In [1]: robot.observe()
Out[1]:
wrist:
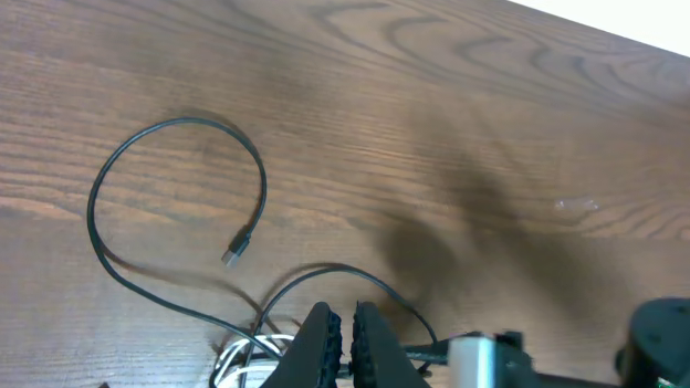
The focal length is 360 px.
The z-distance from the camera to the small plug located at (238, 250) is 33.8 centimeters.
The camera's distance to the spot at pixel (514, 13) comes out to 53.3 centimeters.
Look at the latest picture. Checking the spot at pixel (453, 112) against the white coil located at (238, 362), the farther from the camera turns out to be the spot at pixel (453, 112).
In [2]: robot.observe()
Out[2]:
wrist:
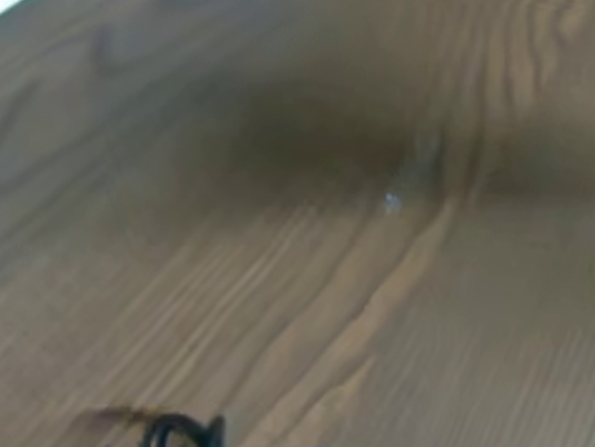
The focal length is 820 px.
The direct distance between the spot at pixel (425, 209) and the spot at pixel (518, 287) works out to 7.6 centimeters.
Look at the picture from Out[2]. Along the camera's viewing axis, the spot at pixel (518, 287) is 50.6 centimeters out.
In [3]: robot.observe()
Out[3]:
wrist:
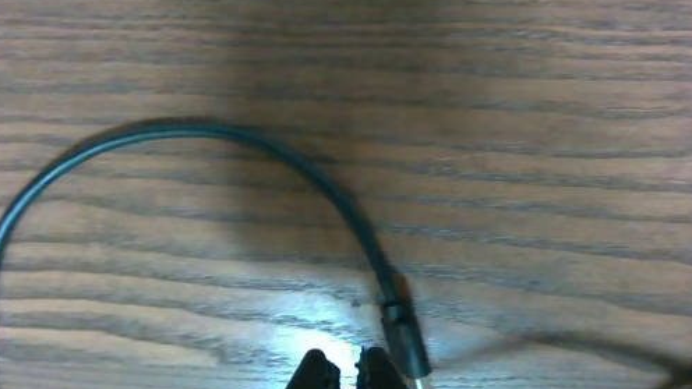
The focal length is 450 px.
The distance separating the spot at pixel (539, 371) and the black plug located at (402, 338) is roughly 4.8 centimeters.
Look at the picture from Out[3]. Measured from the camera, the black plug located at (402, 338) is 14.2 centimeters away.
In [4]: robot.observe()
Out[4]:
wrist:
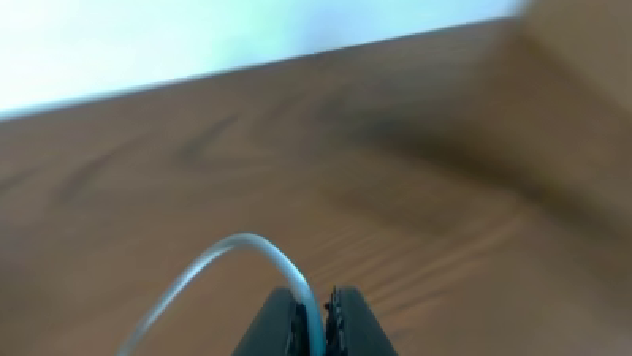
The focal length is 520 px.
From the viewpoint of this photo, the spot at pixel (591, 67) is 103.1 centimeters away.
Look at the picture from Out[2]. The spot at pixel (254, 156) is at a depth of 53.4 centimeters.
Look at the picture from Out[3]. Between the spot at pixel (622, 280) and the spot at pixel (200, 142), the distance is 14.1 centimeters.
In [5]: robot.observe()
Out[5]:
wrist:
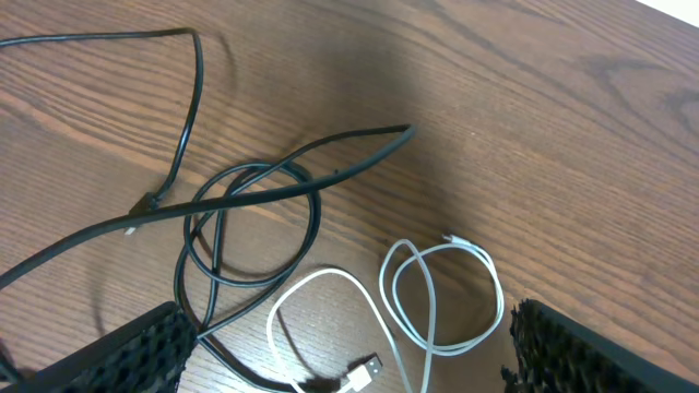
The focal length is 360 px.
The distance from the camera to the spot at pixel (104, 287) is 26.4 centimeters.
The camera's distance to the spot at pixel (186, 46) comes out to 30.5 centimeters.
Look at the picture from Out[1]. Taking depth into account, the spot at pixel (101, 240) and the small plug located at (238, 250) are 11.4 centimeters apart.
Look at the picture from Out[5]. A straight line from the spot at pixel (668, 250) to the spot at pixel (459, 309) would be 21.1 centimeters long.
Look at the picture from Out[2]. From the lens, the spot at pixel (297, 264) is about 48.6 centimeters away.
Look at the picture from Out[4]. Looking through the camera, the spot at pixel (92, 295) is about 38.7 centimeters away.
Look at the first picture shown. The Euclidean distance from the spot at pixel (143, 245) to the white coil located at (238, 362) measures 13.5 centimeters.
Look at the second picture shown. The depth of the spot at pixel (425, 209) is 53.3 centimeters.
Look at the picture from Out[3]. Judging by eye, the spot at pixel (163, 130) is 14.2 centimeters from the camera.
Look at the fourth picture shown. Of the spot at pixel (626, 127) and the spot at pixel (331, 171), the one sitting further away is the spot at pixel (626, 127).
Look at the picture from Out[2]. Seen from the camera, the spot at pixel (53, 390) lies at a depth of 40.8 centimeters.
